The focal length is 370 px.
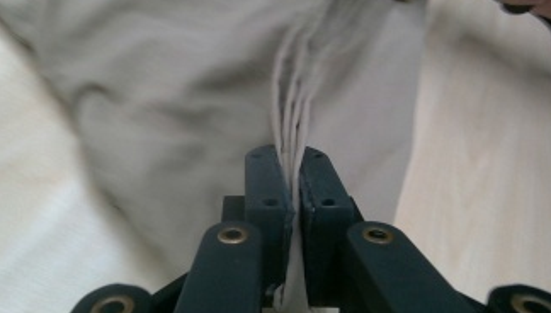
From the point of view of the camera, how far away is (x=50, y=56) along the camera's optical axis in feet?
0.523

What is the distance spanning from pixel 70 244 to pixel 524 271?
0.762 feet

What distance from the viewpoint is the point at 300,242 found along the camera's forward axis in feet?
0.286

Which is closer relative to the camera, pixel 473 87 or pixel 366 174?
pixel 366 174

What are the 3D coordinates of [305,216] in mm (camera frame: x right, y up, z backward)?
(6, -13, -84)

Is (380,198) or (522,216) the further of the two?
(522,216)

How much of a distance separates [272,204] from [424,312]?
0.038 meters

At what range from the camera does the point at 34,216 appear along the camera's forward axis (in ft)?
0.421

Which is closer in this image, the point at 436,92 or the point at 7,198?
the point at 7,198

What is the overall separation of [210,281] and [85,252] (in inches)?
3.62

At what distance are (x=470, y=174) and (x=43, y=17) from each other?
258 mm

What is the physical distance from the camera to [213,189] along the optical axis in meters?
0.139

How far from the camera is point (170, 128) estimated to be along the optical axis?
0.508 feet

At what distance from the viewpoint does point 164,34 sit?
18.1cm

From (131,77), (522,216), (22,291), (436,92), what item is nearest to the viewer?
(22,291)

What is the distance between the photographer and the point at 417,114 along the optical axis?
10.11 inches

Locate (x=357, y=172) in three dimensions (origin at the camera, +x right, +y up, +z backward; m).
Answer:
(0.041, -0.008, -0.187)

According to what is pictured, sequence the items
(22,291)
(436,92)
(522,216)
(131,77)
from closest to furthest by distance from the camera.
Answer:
(22,291) → (131,77) → (522,216) → (436,92)

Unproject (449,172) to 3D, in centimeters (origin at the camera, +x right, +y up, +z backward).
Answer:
(10.8, -1.0, -23.8)

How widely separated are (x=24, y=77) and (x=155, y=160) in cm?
7.7

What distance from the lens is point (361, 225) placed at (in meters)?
0.077

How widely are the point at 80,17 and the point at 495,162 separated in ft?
0.889

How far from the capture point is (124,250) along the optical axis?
130mm
